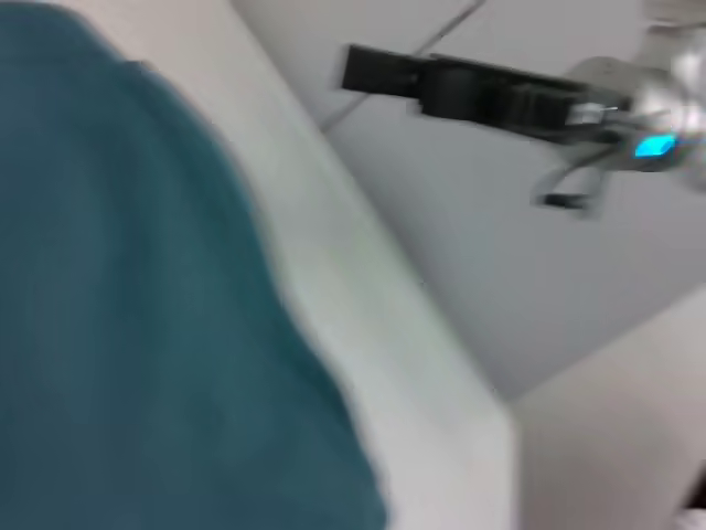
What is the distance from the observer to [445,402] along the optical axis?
0.528m

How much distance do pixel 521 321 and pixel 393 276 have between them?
0.686 ft

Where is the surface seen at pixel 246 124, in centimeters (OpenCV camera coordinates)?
(-7.7, -11.3, 52.1)

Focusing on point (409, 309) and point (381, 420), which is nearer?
point (381, 420)

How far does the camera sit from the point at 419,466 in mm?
405

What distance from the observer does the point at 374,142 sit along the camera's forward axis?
2.497ft

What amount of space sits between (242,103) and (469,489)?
341 mm

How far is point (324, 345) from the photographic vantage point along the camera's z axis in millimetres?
394

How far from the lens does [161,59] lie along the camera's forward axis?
448 millimetres

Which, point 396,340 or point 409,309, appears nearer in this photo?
point 396,340

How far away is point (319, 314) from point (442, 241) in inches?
14.71

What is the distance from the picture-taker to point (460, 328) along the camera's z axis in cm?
77.0

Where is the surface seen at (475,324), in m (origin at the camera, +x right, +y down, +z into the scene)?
(0.149, 0.062, 0.770)

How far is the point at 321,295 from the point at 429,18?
41.9cm

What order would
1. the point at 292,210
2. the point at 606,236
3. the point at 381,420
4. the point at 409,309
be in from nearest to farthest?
the point at 381,420, the point at 292,210, the point at 409,309, the point at 606,236

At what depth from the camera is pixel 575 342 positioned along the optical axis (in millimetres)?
753

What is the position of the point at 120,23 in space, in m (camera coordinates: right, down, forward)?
(-0.140, -0.153, 0.423)

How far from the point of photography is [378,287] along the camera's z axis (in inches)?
22.11

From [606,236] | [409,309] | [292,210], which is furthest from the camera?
[606,236]

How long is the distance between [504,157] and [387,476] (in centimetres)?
46.3

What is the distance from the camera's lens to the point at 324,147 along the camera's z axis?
0.708 metres

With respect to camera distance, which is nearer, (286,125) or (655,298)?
(286,125)

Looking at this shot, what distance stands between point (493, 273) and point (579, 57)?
0.790ft
